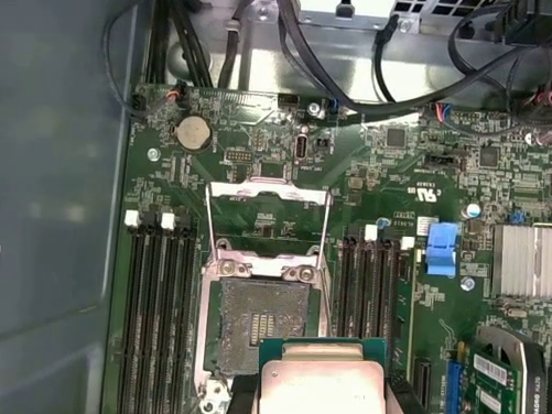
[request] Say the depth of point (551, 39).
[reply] 8.4 inches
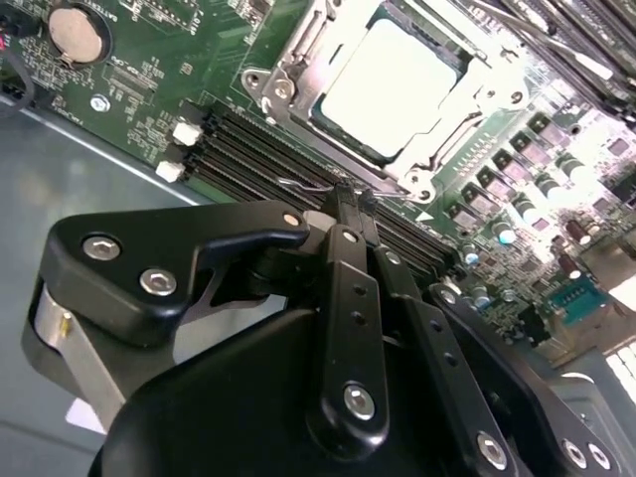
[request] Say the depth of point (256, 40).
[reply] 6.1 inches
